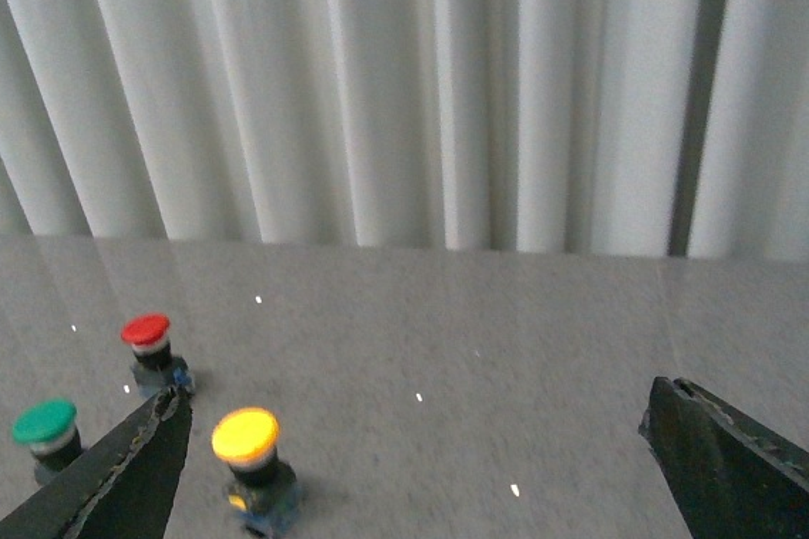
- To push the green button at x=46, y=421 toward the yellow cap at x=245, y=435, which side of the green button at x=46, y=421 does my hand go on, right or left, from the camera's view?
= left
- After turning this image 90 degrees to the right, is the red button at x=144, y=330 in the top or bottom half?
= top
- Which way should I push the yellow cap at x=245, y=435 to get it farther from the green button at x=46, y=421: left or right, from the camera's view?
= right
